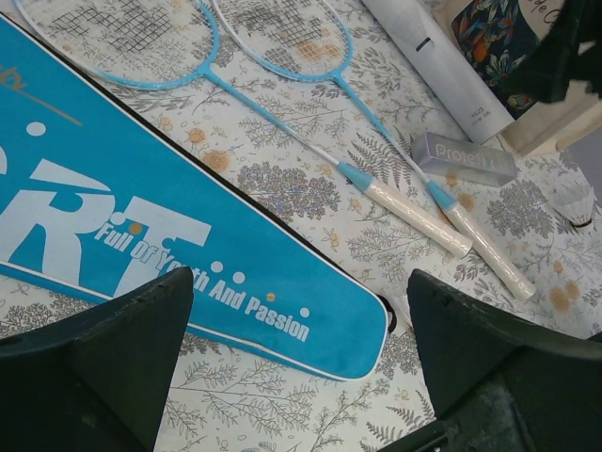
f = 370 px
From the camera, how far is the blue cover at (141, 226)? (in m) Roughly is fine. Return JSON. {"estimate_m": 0.36}
